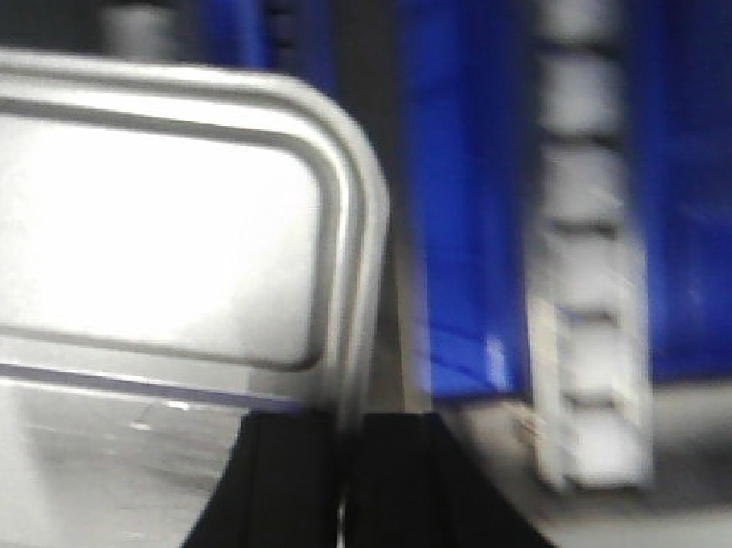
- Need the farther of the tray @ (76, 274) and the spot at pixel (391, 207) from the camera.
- the spot at pixel (391, 207)
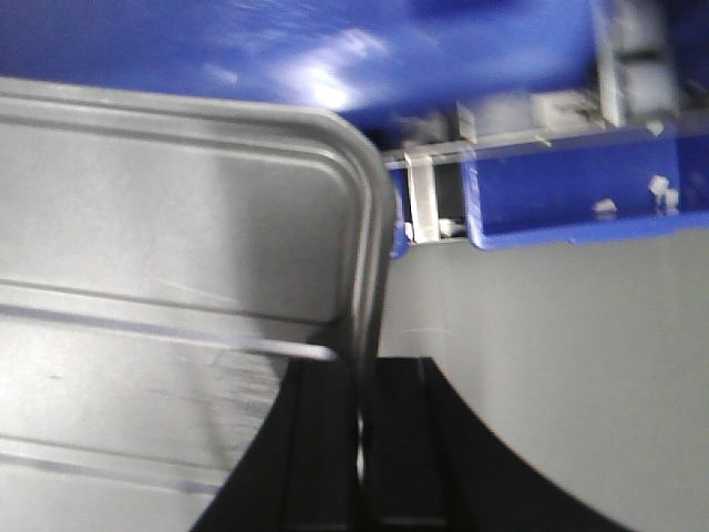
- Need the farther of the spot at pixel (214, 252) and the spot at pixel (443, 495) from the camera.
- the spot at pixel (214, 252)
